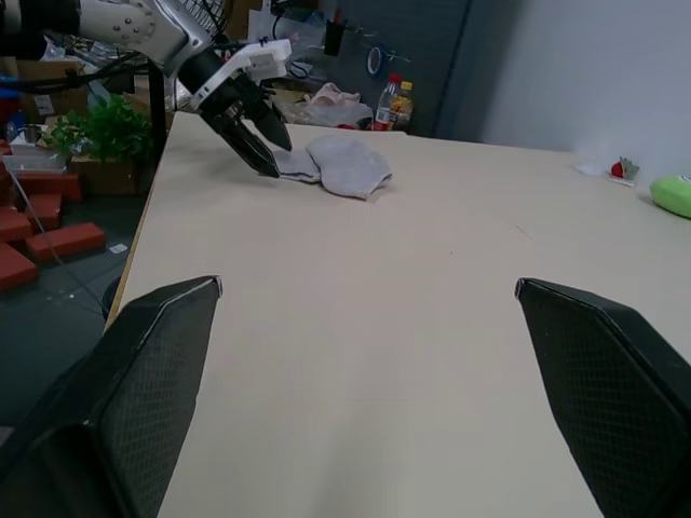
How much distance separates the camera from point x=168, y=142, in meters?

0.523 m.

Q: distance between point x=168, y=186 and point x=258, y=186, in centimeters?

Somewhere around 9.0 cm.

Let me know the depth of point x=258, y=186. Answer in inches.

Close to 17.9 in.

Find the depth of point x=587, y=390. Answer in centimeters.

Maybe 7.5 cm.

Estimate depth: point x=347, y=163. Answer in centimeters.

Approximately 53.4 cm.

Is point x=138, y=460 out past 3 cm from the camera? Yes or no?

Yes.

